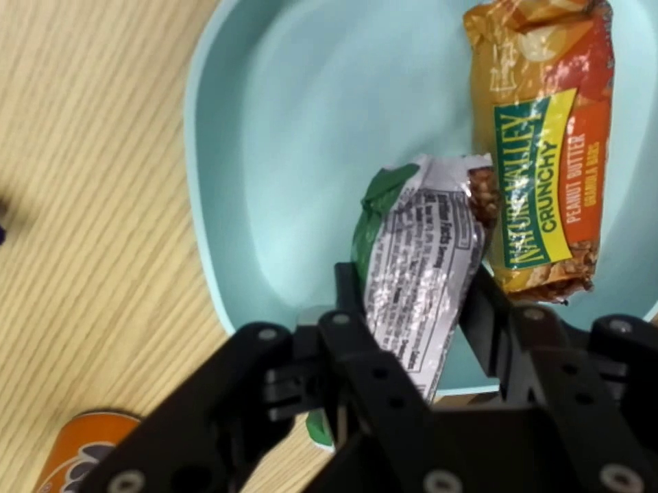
Q1. What distance is the turquoise tray at pixel (306,157) from the camera at (mm)? No need to be exact.
A1. 203 mm

Q2. How far from the camera would you say the green-and-silver wrapped bar at pixel (422,233) is (mm)? No need to be exact.
A2. 152 mm

Q3. Say how far the orange granola bar at pixel (543,163) is from the turquoise tray at pixel (306,157). I need it in mm. No need to be exact.
A3. 88 mm

Q4. In the actual world, the green-and-silver wrapped bar at pixel (422,233) is how far from point (591,152) (mm)? No need to be exact.
A4. 70 mm

Q5. closest to cam between point (275,72) and point (85,346)?
A5. point (275,72)

Q6. What's the camera's distance to point (591,152) (mm)? No need to be exact.
A6. 173 mm

